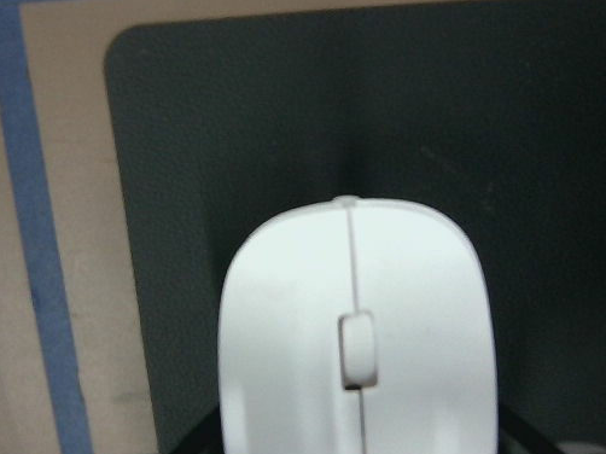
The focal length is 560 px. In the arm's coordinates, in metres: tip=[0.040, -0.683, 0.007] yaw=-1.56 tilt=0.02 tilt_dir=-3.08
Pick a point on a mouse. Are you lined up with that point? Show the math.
Mouse: at (359, 376)
Going straight down, the gripper lands at: (348, 390)
Offset right in the image ≈ -0.001 m
Offset up in the image ≈ 0.028 m
Image right, in the arm's axes = (cos(yaw), sin(yaw)) = (cos(-1.56), sin(-1.56)) = (0.011, -1.000)
Image up, in the arm's axes = (-sin(yaw), cos(yaw)) = (1.000, 0.011)
Move = offset right × image right + offset up × image up = -0.001 × (0.011, -1.000) + 0.028 × (1.000, 0.011) = (0.028, 0.001) m
Target = tip + move = (0.040, -0.683) + (0.028, 0.001) = (0.068, -0.682) m
Length of the move = √(0.028² + 0.001²) = 0.028 m
Lined up (within 0.02 m)? 0.028 ≥ 0.02, so no
